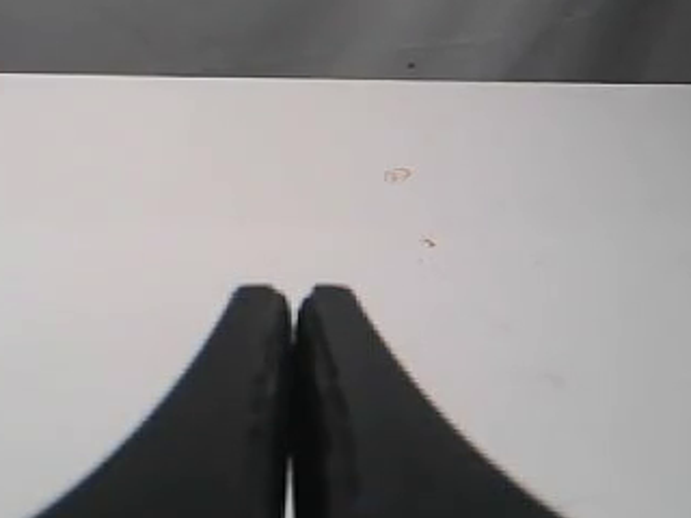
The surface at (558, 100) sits 0.706 metres from the camera.
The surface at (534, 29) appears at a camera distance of 0.996 metres.
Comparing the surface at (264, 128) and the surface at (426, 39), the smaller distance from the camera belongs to the surface at (264, 128).
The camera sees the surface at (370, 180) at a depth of 0.603 metres.
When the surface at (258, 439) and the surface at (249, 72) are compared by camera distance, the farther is the surface at (249, 72).
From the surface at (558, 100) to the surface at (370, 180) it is 0.174 metres.
